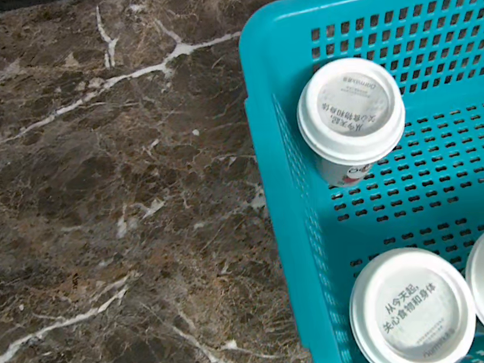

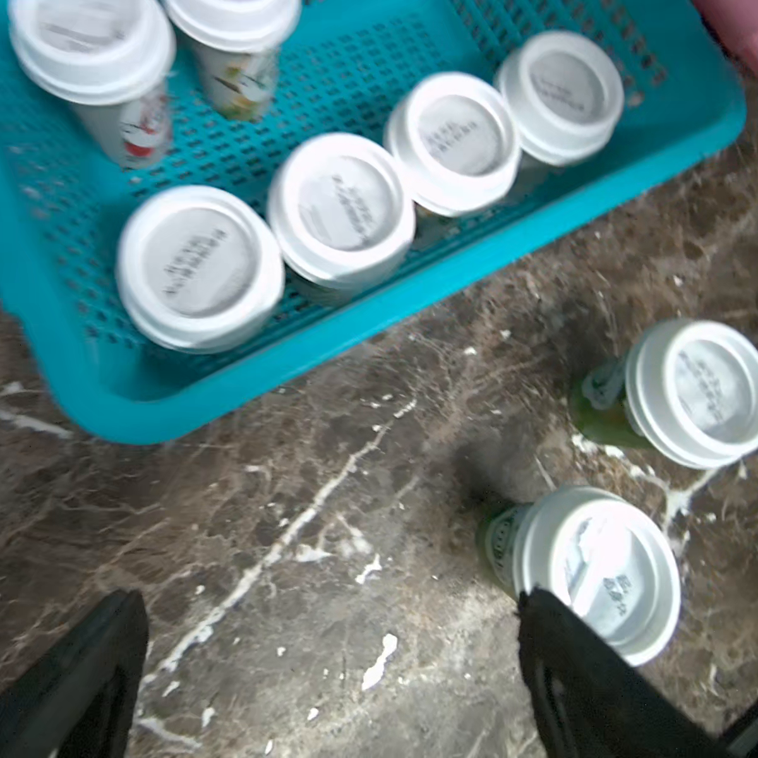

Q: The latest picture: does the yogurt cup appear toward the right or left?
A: Left.
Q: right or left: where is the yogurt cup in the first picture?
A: Right.
